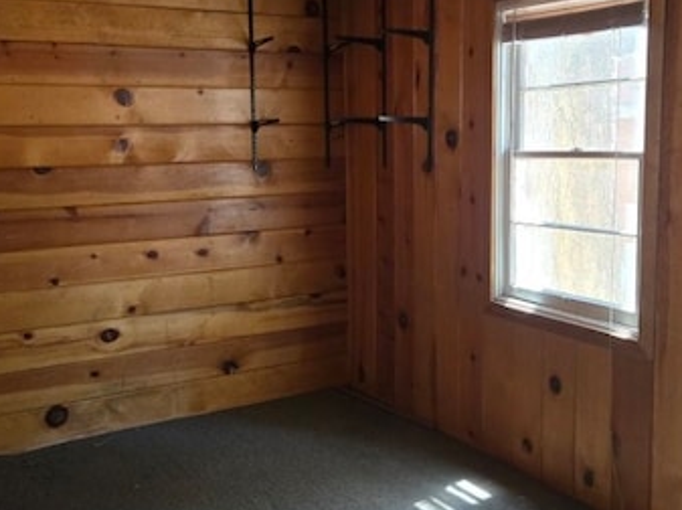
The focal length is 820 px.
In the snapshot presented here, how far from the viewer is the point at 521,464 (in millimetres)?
3343

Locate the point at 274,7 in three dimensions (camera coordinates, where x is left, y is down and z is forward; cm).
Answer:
(33, -123, 408)

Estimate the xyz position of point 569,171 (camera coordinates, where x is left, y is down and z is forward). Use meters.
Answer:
(-0.86, -0.31, 3.04)

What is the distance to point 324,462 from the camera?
3.52 metres

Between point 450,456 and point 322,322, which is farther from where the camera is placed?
point 322,322

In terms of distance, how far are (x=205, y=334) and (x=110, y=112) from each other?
3.81 ft

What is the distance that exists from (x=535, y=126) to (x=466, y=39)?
1.68ft

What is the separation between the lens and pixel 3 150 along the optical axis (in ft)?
11.7

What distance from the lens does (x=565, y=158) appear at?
3.04m

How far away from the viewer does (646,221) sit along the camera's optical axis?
2.70 m

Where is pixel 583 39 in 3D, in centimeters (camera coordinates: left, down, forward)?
(-88, -78, 292)

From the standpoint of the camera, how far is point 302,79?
13.8 ft

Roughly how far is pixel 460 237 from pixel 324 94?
1192 millimetres

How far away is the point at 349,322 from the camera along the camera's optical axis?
4.50 metres

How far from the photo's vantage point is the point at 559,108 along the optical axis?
3.06m

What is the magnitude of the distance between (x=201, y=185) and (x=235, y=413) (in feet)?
3.75

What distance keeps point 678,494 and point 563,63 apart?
5.14 feet

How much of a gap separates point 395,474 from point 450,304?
2.58ft

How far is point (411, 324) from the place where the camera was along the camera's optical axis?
398cm

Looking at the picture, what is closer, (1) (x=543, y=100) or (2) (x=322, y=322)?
(1) (x=543, y=100)

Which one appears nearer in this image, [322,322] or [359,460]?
[359,460]
